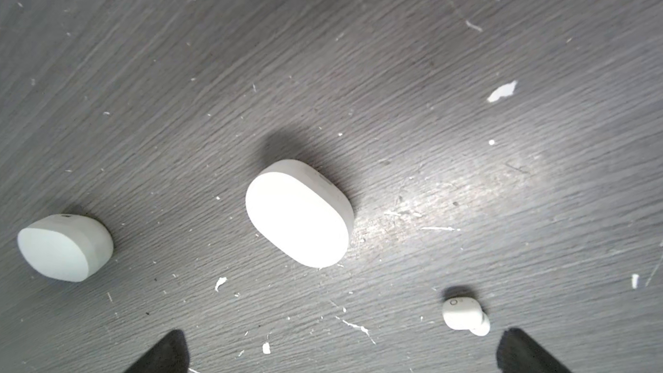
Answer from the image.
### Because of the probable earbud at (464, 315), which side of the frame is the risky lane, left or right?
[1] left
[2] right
2

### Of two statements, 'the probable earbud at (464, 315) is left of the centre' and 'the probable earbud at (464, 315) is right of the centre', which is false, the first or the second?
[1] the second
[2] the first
2

